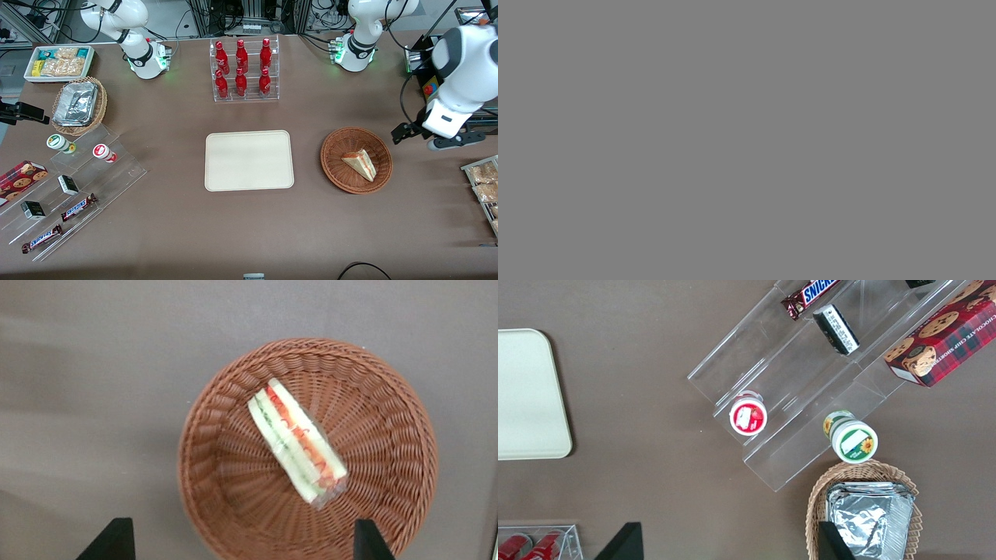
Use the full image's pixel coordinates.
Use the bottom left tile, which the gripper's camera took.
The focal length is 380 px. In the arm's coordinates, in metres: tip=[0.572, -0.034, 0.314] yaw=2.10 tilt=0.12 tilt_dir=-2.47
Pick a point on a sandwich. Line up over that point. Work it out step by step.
Sandwich: pixel (296, 446)
Going straight down, the gripper lands at: (265, 444)
Gap right in the picture ≈ 0.031 m
Gap up in the picture ≈ 0.001 m
Picture right, in the arm's axes = (cos(yaw), sin(yaw)) = (cos(2.10), sin(2.10)) = (-0.505, 0.863)
Picture up, in the arm's axes = (-sin(yaw), cos(yaw)) = (-0.863, -0.505)
Move = gap right × picture right + gap up × picture up = 0.031 × (-0.505, 0.863) + 0.001 × (-0.863, -0.505) = (-0.017, 0.026) m
New position = tip + move = (0.572, -0.034) + (-0.017, 0.026) = (0.555, -0.008) m
Distance to move = √((-0.017)² + 0.026²) = 0.031 m
Lined up already (within 0.02 m)? 0.031 ≥ 0.02, so no
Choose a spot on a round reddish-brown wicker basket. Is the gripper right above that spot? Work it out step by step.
Round reddish-brown wicker basket: pixel (388, 487)
Going straight down, the gripper lands at: (265, 444)
Gap right in the picture ≈ 0.147 m
Gap up in the picture ≈ -0.065 m
Picture right, in the arm's axes = (cos(yaw), sin(yaw)) = (cos(2.10), sin(2.10)) = (-0.505, 0.863)
Picture up, in the arm's axes = (-sin(yaw), cos(yaw)) = (-0.863, -0.505)
Move = gap right × picture right + gap up × picture up = 0.147 × (-0.505, 0.863) + (-0.065) × (-0.863, -0.505) = (-0.018, 0.160) m
New position = tip + move = (0.572, -0.034) + (-0.018, 0.160) = (0.554, 0.126) m
Distance to move = √((-0.018)² + 0.160²) = 0.161 m
Lined up (within 0.02 m)? 0.161 ≥ 0.02, so no
